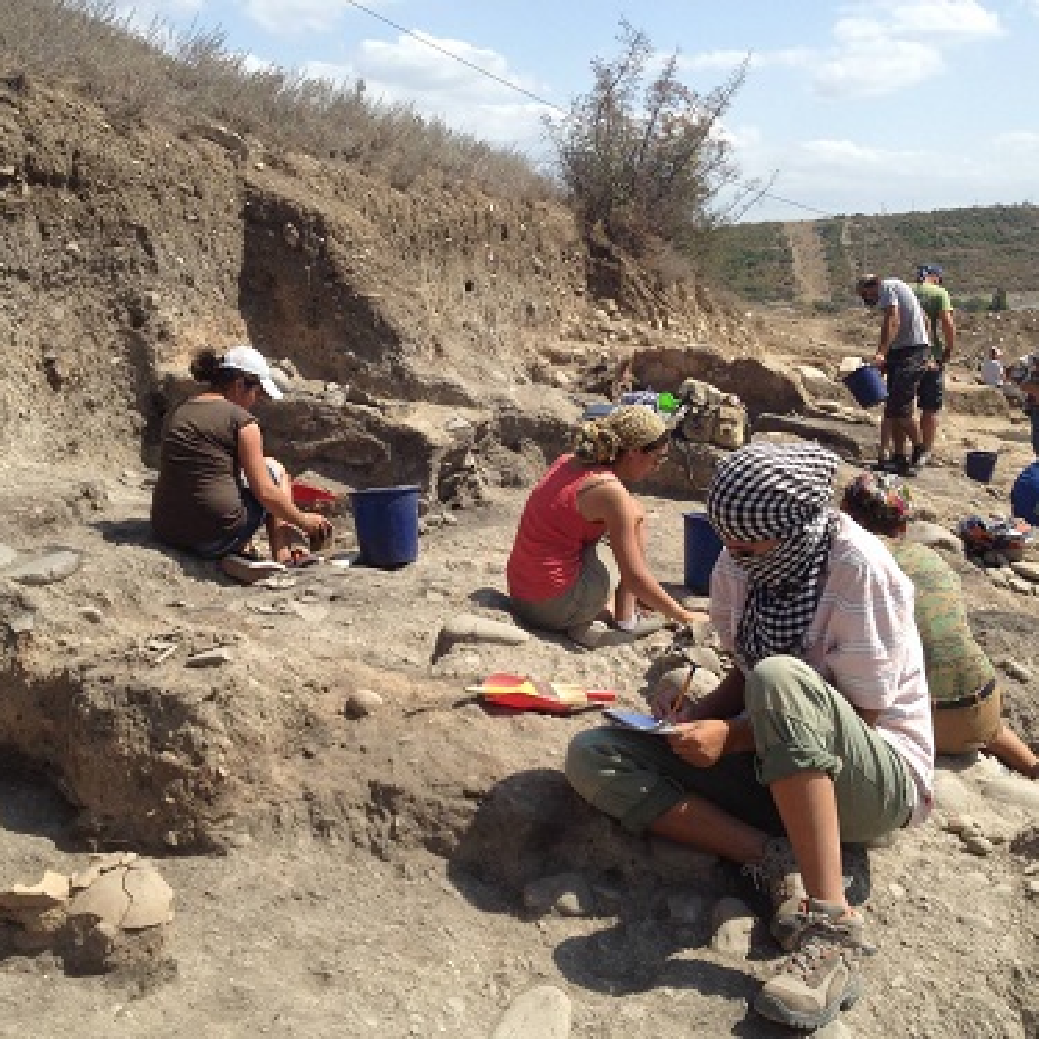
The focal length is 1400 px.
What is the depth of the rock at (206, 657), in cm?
399.0
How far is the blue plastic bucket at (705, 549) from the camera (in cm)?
609.0
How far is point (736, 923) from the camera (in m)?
3.336
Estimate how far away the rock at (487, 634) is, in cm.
475.4
